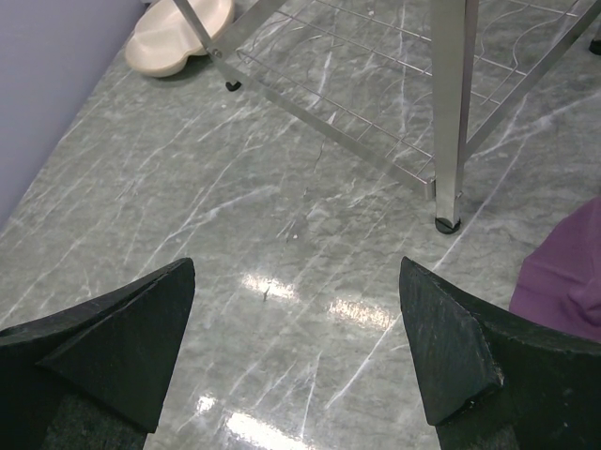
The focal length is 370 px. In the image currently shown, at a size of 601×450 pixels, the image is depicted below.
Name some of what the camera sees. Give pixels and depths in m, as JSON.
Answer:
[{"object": "cream plate", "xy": [178, 43], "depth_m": 0.606}]

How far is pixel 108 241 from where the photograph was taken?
504 mm

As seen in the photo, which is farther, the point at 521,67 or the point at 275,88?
the point at 275,88

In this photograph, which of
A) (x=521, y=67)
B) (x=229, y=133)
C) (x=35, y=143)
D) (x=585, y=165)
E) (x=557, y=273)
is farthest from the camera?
(x=35, y=143)

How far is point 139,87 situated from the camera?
2.106 ft

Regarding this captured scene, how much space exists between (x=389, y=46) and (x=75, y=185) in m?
0.52

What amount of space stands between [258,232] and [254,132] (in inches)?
6.04

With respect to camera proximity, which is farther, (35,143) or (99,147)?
(35,143)

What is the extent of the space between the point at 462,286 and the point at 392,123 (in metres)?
0.21

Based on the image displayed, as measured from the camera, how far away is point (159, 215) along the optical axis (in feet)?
1.62

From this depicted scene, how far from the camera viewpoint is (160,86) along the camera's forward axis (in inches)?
24.44

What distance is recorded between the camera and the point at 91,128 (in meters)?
0.64

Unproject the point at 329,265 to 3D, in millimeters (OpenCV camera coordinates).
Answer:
(22, 44, 382)

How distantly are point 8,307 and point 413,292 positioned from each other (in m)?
0.61

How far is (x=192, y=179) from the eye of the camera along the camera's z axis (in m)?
0.50

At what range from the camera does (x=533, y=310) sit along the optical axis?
29.4cm

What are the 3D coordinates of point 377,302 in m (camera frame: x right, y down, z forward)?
(0.067, 0.075, 0.350)

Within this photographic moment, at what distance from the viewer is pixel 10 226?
23.41 inches
